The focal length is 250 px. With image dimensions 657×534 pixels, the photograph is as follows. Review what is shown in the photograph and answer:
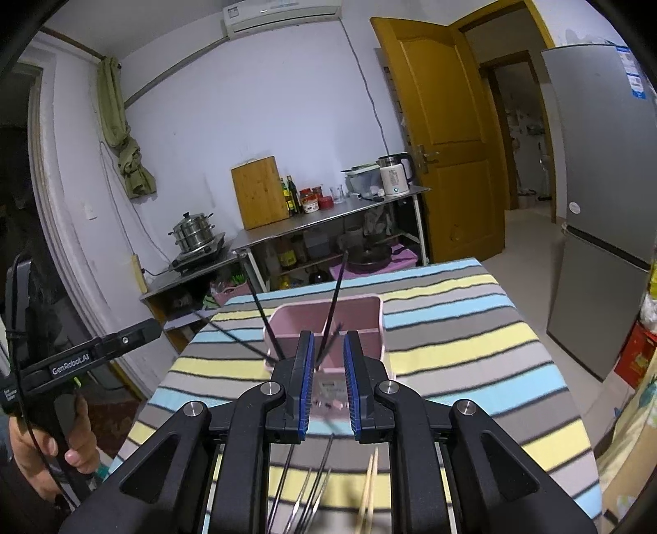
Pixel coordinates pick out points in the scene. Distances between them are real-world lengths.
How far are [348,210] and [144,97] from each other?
1.737 meters

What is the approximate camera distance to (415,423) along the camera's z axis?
0.060 m

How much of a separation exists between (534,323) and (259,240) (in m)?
1.623

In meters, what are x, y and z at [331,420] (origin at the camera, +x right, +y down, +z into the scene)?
(0.007, 0.197, 0.304)

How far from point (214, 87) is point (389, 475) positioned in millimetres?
2019

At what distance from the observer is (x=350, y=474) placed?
226mm

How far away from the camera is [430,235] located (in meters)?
1.580

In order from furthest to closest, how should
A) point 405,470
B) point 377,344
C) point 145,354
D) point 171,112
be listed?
point 171,112
point 145,354
point 377,344
point 405,470

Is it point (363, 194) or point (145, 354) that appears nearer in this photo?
point (145, 354)

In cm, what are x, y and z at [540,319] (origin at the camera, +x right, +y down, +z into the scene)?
(124.9, 25.4, 107.1)

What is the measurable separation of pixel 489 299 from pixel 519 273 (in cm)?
156.4

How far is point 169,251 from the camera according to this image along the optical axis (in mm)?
1577

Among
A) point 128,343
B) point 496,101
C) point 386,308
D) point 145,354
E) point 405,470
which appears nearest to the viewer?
point 405,470

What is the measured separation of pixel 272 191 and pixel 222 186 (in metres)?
0.358

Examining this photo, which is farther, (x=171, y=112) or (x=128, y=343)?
(x=171, y=112)

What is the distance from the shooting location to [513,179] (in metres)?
2.412

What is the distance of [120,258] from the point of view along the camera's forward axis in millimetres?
1085

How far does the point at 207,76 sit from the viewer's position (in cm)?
119.9

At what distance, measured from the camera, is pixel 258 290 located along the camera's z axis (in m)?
1.377

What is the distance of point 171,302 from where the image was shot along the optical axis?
1.403 metres

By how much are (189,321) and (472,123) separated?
7.544 feet

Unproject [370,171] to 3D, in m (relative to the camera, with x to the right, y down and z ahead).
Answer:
(0.273, -0.648, 1.468)

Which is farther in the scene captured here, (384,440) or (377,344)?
(377,344)
